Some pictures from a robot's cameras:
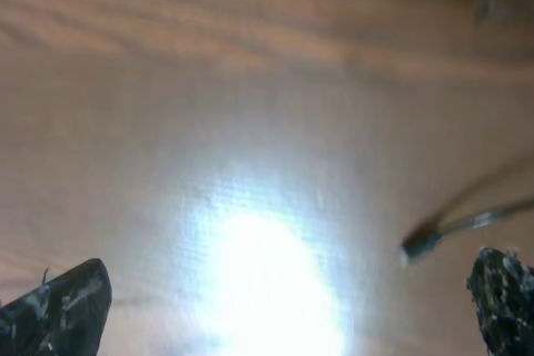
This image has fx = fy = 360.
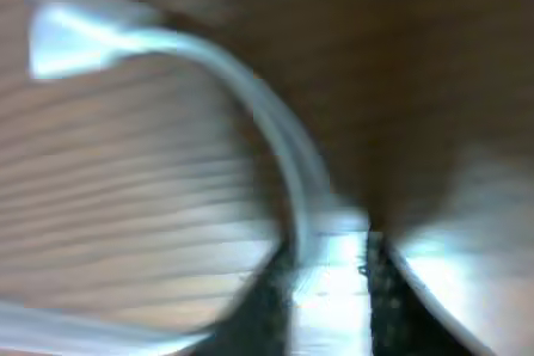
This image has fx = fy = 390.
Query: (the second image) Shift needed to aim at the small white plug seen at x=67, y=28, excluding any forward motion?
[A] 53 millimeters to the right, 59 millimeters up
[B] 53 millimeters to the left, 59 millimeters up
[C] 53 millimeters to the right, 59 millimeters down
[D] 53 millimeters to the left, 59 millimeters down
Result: B
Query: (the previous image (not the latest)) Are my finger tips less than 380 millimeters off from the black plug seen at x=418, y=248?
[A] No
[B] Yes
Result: B
